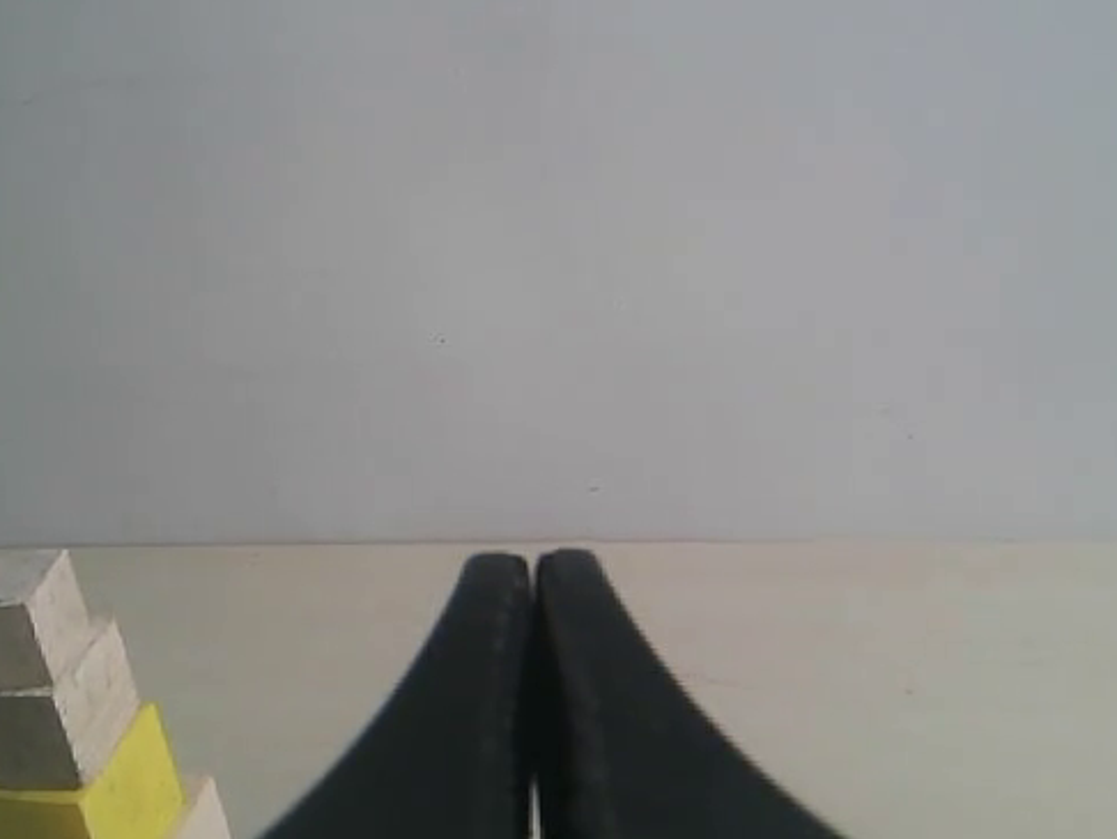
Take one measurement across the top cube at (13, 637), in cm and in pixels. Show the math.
True size ≈ 5.5 cm
Endpoints: (3, 552), (20, 688)
Apparent size = √((20 − 3)² + (688 − 552)²) = 137 px
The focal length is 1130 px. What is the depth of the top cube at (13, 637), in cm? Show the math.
Depth = focal length × true size ÷ apparent size = 1130 × 5.5 ÷ 137 = 45.4 cm
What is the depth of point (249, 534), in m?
0.887
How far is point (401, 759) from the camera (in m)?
0.079
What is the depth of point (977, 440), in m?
0.737
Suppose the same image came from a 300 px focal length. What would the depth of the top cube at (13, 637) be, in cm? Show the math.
Depth = focal length × true size ÷ apparent size = 300 × 5.5 ÷ 137 = 12.0 cm
